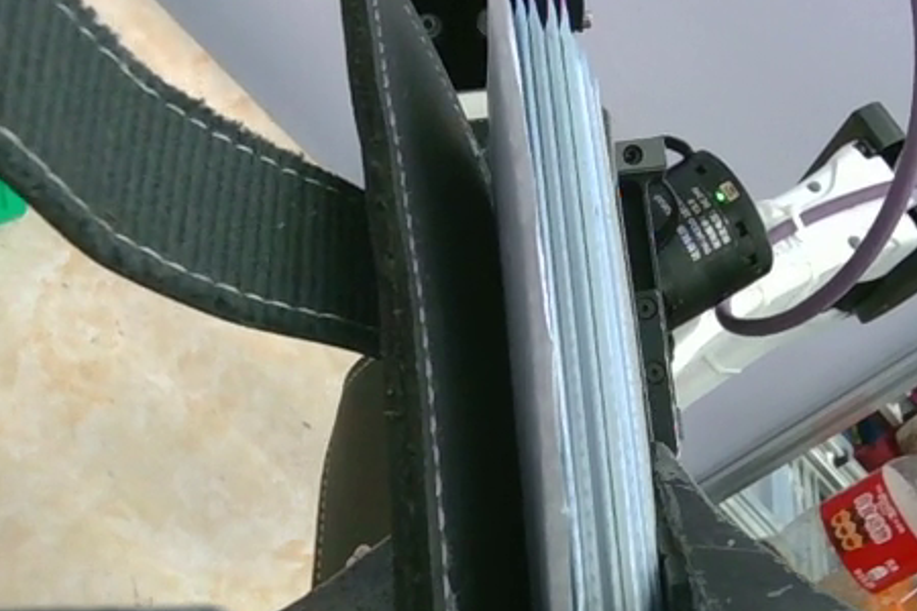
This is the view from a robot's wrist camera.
Measured from the fingertips, the strap at [200, 210] is 7.5 cm away.
